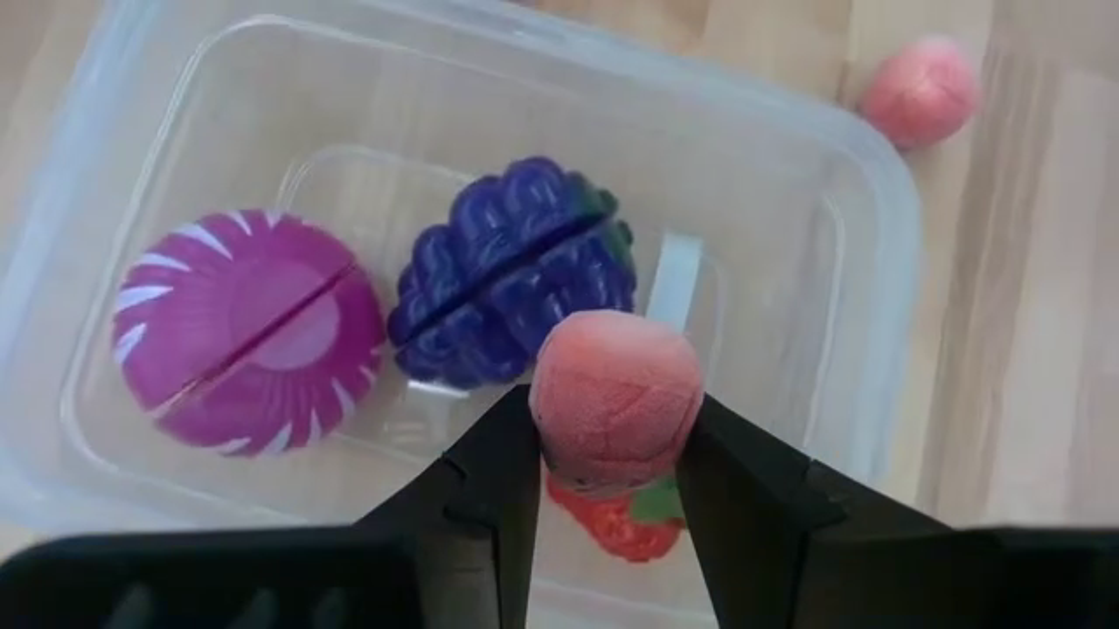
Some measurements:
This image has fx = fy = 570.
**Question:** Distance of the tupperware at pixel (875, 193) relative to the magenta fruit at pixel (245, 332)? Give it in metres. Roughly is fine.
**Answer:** 0.13

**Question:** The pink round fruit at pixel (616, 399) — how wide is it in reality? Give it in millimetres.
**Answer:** 26

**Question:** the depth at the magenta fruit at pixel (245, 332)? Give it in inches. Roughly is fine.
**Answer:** 4

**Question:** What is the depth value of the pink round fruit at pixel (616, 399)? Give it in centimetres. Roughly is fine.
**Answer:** 8

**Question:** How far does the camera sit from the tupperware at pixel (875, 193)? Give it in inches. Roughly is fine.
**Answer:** 5

